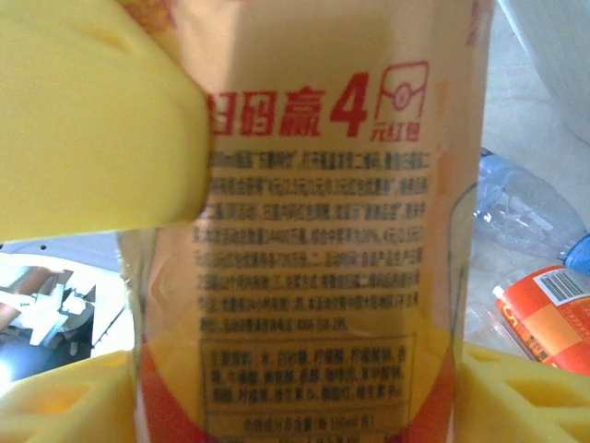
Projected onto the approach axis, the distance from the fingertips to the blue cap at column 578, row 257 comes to sixteen centimetres.
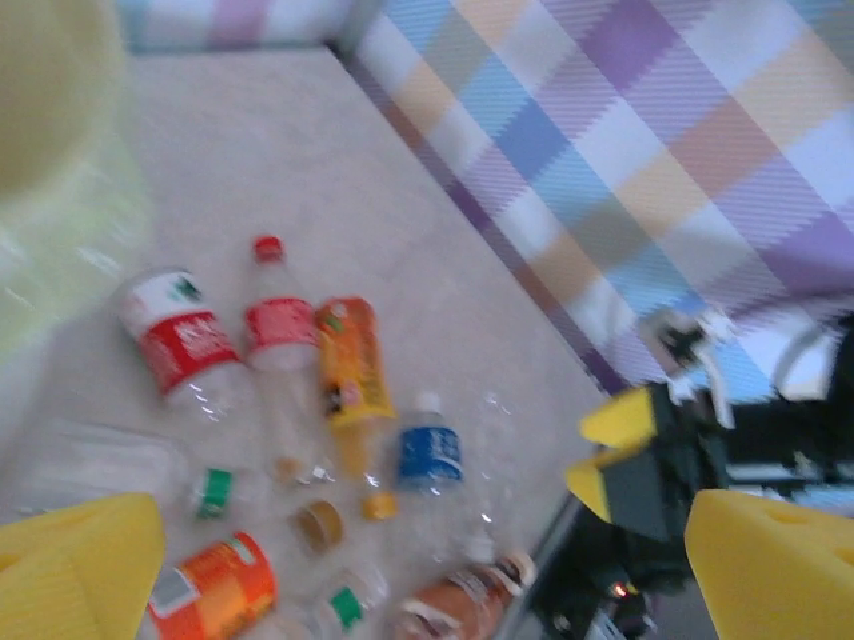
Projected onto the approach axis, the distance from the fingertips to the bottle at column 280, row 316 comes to thirty-four centimetres.
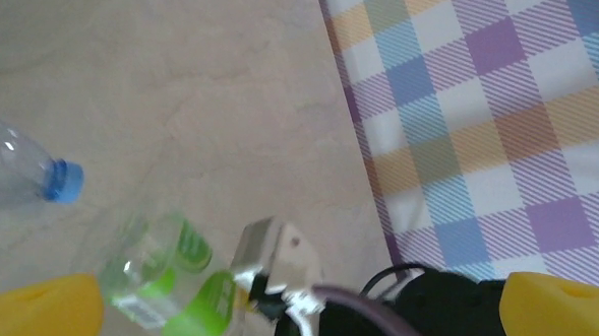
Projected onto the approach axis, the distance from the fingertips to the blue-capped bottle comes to sixteen centimetres.
